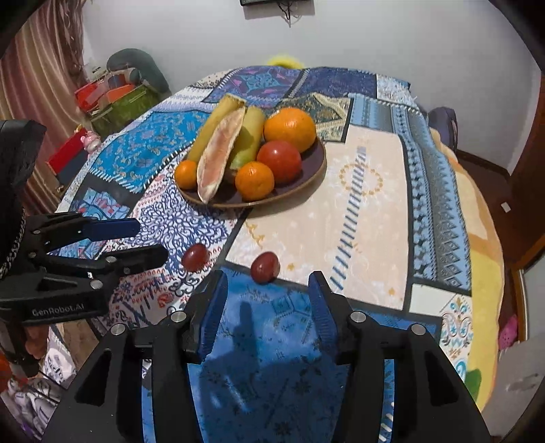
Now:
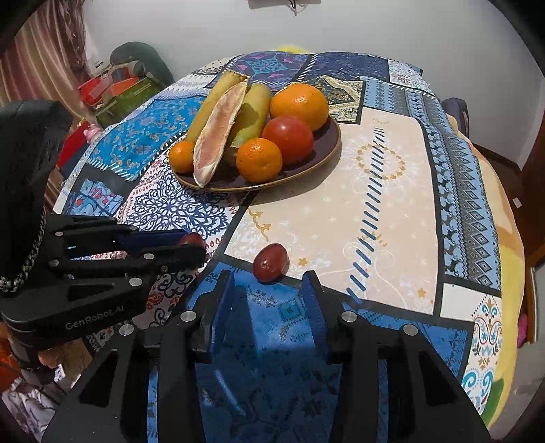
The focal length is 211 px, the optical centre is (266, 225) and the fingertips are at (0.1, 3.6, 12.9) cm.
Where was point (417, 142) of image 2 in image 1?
[396, 159]
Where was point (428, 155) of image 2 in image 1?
[406, 171]
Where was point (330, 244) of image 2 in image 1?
[313, 252]
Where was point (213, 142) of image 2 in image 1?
[215, 164]
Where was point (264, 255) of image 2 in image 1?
[259, 260]
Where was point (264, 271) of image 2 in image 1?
[260, 274]
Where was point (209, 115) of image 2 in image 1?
[210, 137]
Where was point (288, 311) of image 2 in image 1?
[279, 306]
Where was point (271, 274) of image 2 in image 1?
[265, 276]
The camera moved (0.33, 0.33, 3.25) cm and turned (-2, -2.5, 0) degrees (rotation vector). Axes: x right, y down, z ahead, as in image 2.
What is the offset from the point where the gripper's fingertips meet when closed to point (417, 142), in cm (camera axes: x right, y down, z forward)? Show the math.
In image 1: (396, 159)
Lens distortion: too large to triangulate
Depth by eye ~ 19.2 cm
Right of the camera ~ 18.3 cm
Down from the camera ~ -10.1 cm
From the fingertips = (right, down, depth) - fingertips = (18.3, -10.1, 19.2) - (0.1, 3.6, 12.9) = (18.2, -13.7, 6.3) cm
Between the fingers? no
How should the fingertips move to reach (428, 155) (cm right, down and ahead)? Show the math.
In image 1: (406, 171)
Lens distortion: too large to triangulate
Depth by eye ~ 17.9 cm
Right of the camera ~ 18.7 cm
Down from the camera ~ -8.1 cm
From the fingertips = (right, down, depth) - fingertips = (18.7, -8.1, 17.9) - (0.1, 3.6, 12.9) = (18.6, -11.7, 5.0) cm
Between the fingers? no
